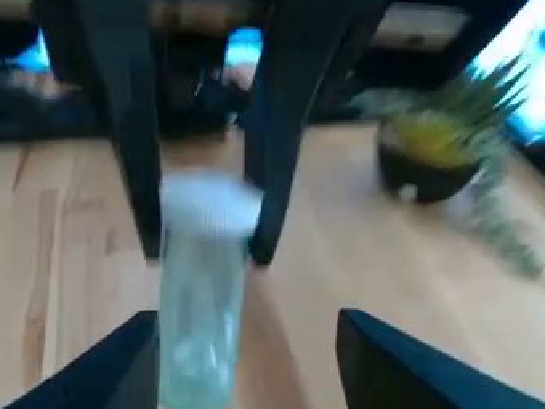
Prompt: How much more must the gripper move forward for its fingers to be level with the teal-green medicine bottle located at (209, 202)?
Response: about 0.2 in

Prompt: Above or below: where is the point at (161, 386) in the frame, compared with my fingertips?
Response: below

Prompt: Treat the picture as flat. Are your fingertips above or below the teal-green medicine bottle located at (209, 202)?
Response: below

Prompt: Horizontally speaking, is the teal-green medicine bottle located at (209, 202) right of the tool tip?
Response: no

